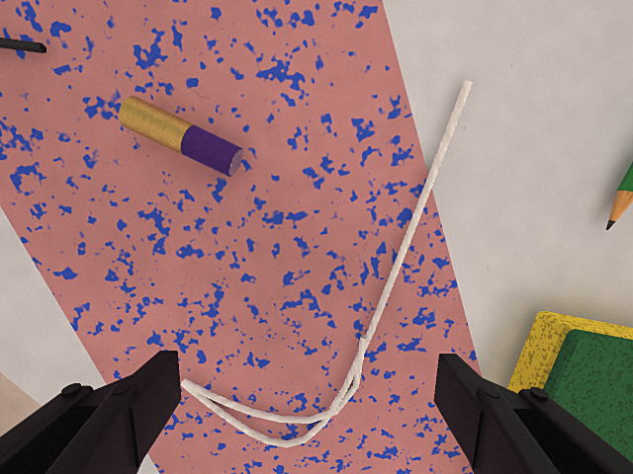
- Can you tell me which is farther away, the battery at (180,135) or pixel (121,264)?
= pixel (121,264)
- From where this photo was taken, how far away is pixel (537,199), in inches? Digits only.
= 5.4
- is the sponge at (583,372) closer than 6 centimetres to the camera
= No.
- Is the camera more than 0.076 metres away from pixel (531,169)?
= Yes.
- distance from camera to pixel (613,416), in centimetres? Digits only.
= 13.2
